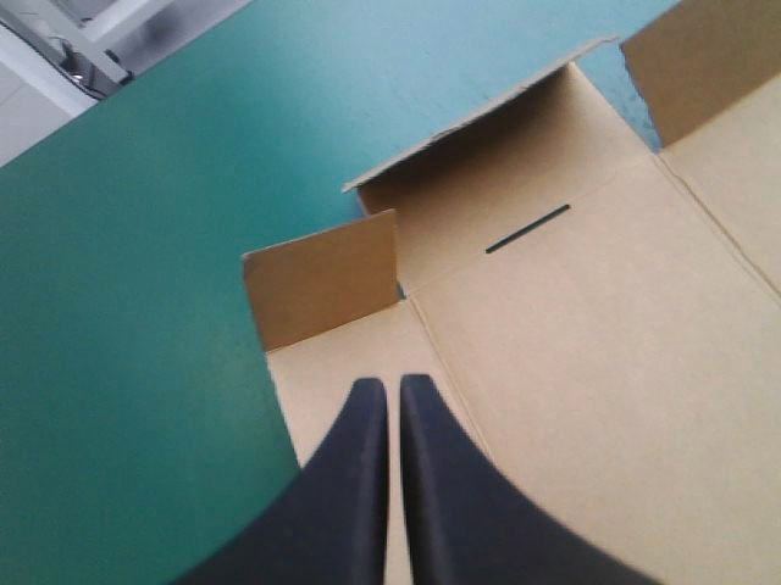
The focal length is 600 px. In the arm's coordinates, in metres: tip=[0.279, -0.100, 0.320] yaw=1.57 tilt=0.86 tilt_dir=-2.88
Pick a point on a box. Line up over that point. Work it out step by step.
Box: pixel (590, 277)
Where the gripper would land: (521, 506)
Error right in the image ≈ 0.058 m
Error up in the image ≈ 0.128 m
Image right, in the arm's axes = (cos(yaw), sin(yaw)) = (cos(1.57), sin(1.57)) = (0.001, 1.000)
Image up, in the arm's axes = (-sin(yaw), cos(yaw)) = (-1.000, 0.001)
Move = error right * image right + error up * image up = 0.058 * (0.001, 1.000) + 0.128 * (-1.000, 0.001) = (-0.128, 0.058) m
Goal = tip + move = (0.279, -0.100) + (-0.128, 0.058) = (0.151, -0.042) m
Distance to move = sqrt((-0.128)^2 + 0.058^2) = 0.141 m
Lined up already (within 0.02 m)? 0.141 >= 0.02, so no
